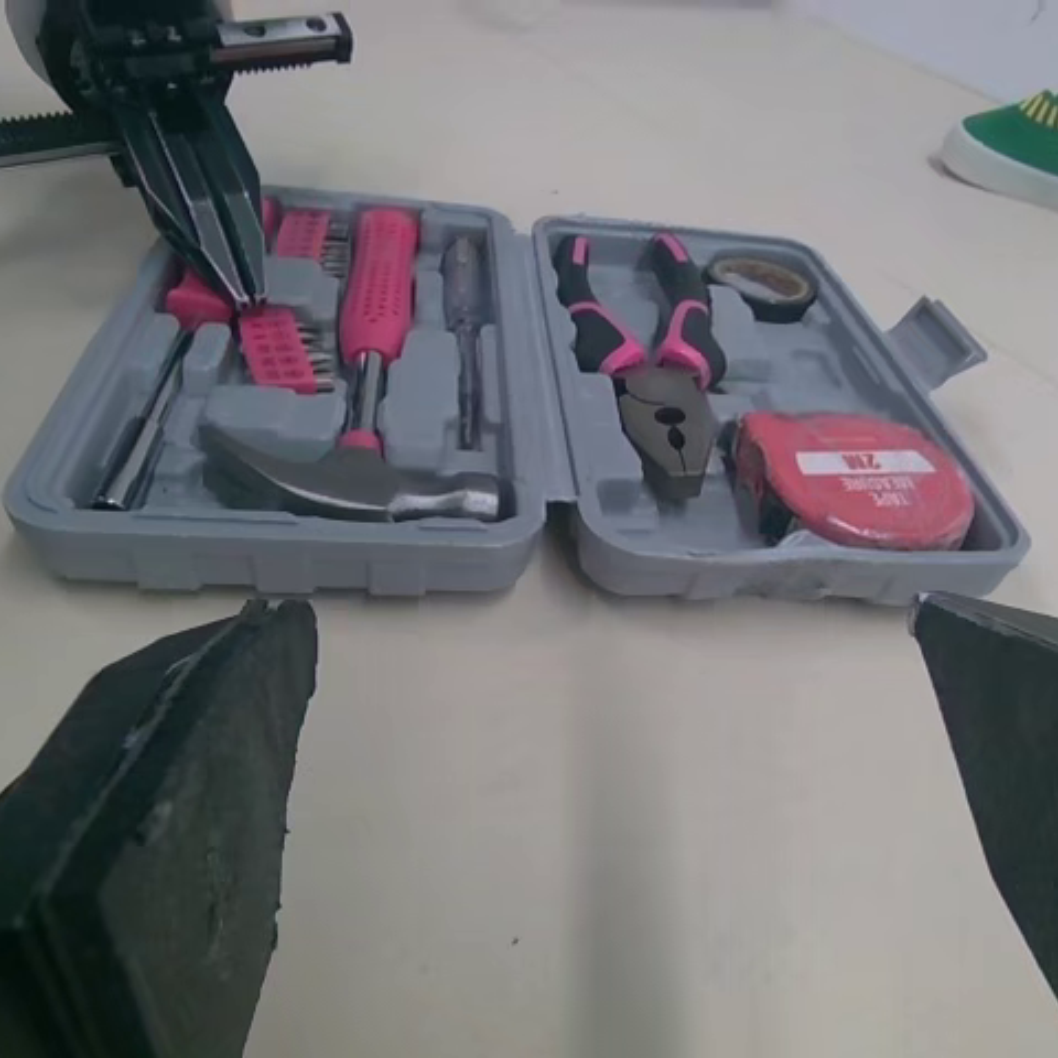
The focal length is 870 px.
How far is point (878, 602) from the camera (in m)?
0.229
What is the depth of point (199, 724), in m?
0.067
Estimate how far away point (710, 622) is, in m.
0.223
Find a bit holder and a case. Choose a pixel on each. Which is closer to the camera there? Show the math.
Bit holder: pixel (274, 344), depth ≈ 25.9 cm
Case: pixel (296, 554), depth ≈ 19.8 cm
Comparison: 19.8 < 25.9
Answer: case
